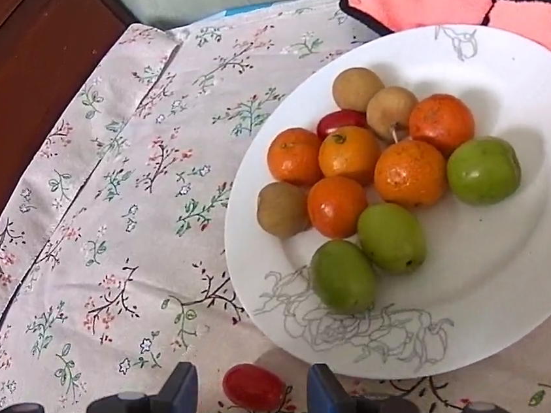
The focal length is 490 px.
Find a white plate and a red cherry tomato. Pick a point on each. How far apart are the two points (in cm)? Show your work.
White plate: pixel (502, 264), depth: about 17.9 cm
Red cherry tomato: pixel (248, 385), depth: about 21.0 cm
Gap in the image plane: about 11.6 cm
Depth gap = 21.0 - 17.9 = 3.1 cm
Distance = sqrt(gap in the image plane^2 + depth gap^2) = sqrt(11.6^2 + 3.1^2) = 12.0 cm
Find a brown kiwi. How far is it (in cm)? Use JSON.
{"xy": [353, 87], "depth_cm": 24.6}
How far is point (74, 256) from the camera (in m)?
0.367
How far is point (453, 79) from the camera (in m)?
0.234
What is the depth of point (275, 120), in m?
0.290
